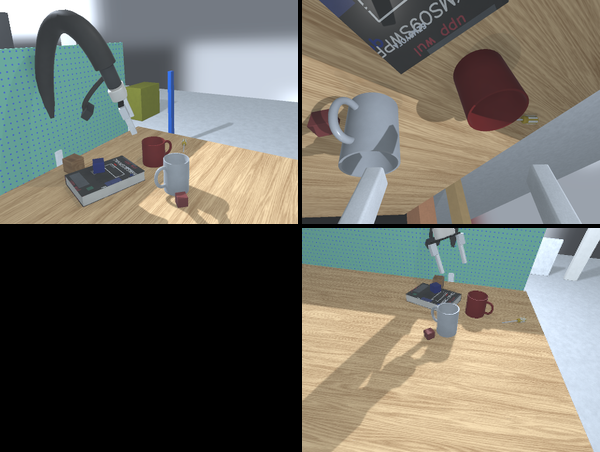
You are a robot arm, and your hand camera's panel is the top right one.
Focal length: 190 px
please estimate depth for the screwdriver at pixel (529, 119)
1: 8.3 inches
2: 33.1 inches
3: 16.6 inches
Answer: 3
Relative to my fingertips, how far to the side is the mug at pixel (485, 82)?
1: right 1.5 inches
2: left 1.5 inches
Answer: 1
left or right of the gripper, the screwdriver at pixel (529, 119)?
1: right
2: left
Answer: 1
